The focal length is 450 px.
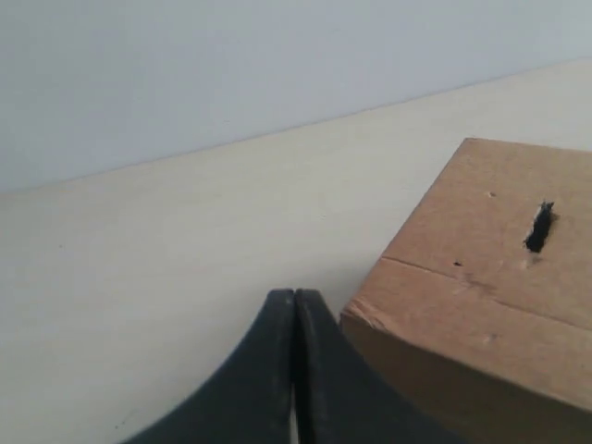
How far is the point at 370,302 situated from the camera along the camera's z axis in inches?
8.28

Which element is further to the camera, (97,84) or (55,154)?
(55,154)

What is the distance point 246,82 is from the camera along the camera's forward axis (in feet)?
2.048

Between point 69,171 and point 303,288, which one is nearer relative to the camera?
point 303,288

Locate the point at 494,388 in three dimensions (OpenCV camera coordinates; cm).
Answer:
(7.6, 7.2, 17.5)

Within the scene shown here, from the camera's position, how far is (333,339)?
89 millimetres

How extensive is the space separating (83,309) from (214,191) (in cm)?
20.1

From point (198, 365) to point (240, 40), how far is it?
0.414m

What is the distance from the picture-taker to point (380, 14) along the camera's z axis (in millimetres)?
601

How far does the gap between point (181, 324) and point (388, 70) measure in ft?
1.480

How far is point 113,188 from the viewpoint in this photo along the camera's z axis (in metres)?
0.616

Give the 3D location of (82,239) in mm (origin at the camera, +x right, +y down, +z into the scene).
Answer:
(-241, 43, 522)

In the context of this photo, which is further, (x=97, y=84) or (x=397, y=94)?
(x=397, y=94)

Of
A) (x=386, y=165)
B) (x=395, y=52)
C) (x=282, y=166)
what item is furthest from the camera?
(x=395, y=52)

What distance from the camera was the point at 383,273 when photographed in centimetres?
22.5

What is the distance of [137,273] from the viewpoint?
0.450 m

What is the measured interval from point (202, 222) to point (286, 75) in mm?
248

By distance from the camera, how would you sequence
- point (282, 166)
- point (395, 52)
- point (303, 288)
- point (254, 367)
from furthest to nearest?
point (395, 52) > point (282, 166) > point (303, 288) > point (254, 367)

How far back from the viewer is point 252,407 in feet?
0.217

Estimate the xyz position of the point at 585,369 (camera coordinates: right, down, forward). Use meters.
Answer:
(0.106, 0.061, 0.168)

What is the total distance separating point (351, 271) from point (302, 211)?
111mm

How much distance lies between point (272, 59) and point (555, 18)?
0.399 metres

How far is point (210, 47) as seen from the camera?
591 millimetres
